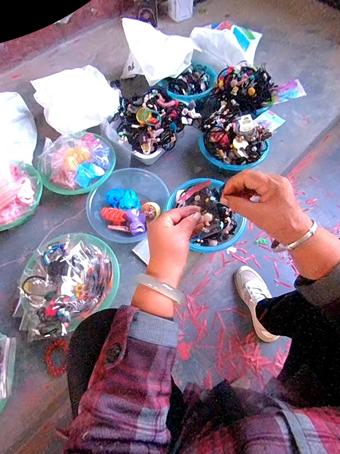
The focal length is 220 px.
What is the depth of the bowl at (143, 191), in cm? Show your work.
Edges: (85, 205), (165, 205)
Physical size ≈ 24.7 cm
Size in the image = 165 - 85 = 80 px
Distance from the camera = focal length · physical size / size in the image = 220 · 24.7 / 80 = 67.9 cm
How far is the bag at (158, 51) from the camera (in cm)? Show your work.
Edges: (128, 47), (196, 47)
Physical size ≈ 26.0 cm
Size in the image = 196 - 128 = 68 px
Distance from the camera = focal length · physical size / size in the image = 220 · 26.0 / 68 = 84.1 cm
